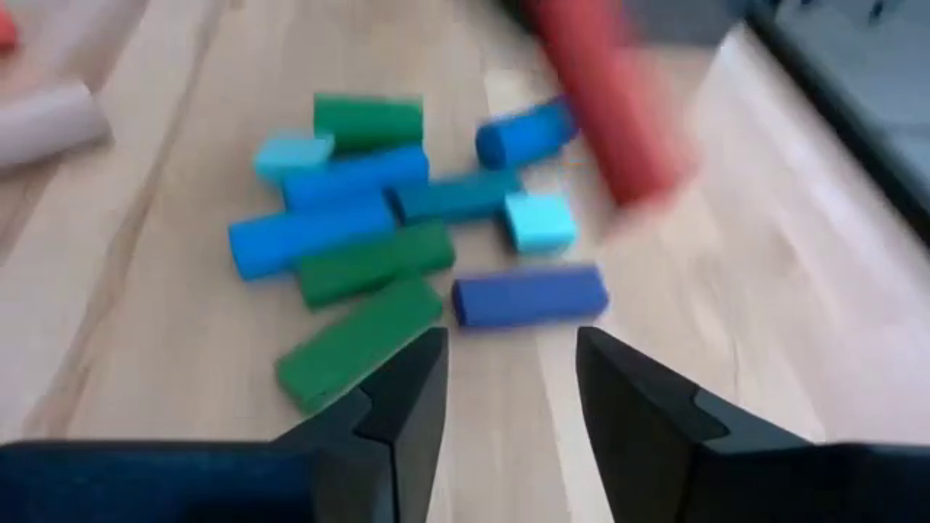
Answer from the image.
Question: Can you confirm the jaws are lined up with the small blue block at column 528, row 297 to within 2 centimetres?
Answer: nope

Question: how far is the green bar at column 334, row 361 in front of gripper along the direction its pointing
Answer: 6.9 centimetres

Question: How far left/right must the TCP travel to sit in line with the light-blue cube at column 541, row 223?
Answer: right by 2.8 centimetres

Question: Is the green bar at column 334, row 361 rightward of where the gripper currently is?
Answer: nope

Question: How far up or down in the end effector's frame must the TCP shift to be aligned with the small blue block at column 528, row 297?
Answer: down by 3.8 centimetres

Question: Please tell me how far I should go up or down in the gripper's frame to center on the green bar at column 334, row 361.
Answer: down by 4.8 centimetres

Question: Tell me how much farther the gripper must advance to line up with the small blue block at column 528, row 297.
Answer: 11.1 centimetres

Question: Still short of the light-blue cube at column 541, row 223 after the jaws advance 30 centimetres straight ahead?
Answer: nope

